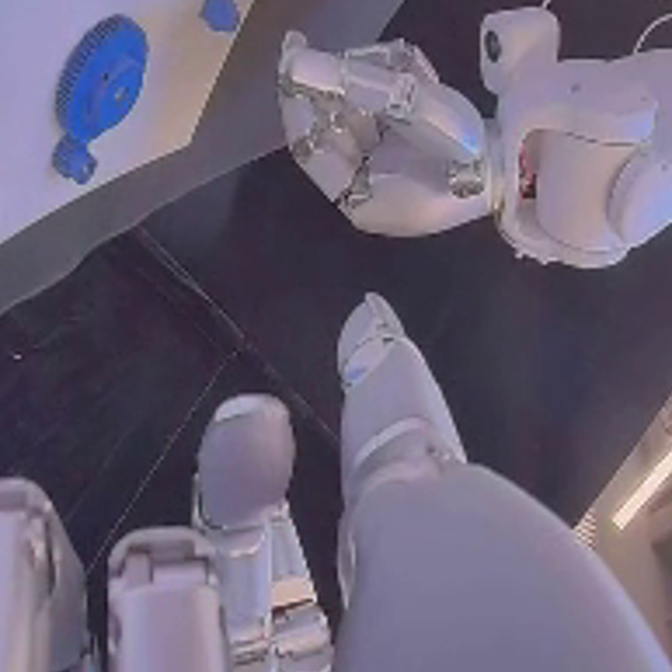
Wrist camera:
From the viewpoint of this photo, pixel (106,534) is 69 centimetres away.
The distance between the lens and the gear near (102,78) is 24 centimetres.
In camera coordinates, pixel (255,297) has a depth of 99 centimetres.
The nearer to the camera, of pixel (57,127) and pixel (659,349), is pixel (57,127).
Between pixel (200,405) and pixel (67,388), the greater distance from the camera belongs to pixel (200,405).
